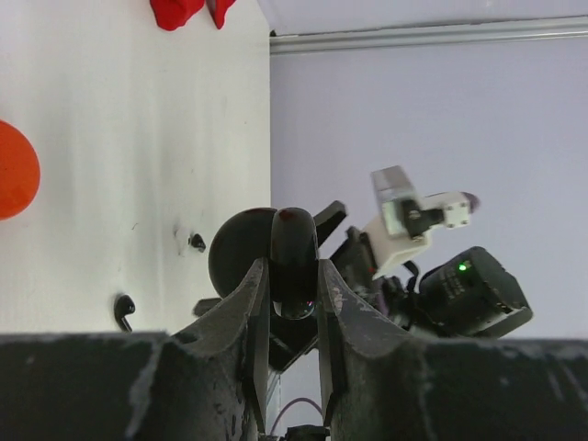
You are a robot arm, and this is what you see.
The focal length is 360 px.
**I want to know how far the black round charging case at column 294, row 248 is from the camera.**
The black round charging case at column 294, row 248 lies at roughly 13.7 centimetres from the camera.

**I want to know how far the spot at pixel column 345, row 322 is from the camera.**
The spot at pixel column 345, row 322 lies at roughly 8.5 centimetres from the camera.

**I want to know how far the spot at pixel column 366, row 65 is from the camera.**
The spot at pixel column 366, row 65 lies at roughly 80.2 centimetres from the camera.

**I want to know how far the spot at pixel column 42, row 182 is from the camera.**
The spot at pixel column 42, row 182 lies at roughly 20.7 centimetres from the camera.

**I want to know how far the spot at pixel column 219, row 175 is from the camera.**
The spot at pixel column 219, row 175 lies at roughly 48.7 centimetres from the camera.

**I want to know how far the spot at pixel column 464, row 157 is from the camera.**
The spot at pixel column 464, row 157 lies at roughly 78.4 centimetres from the camera.

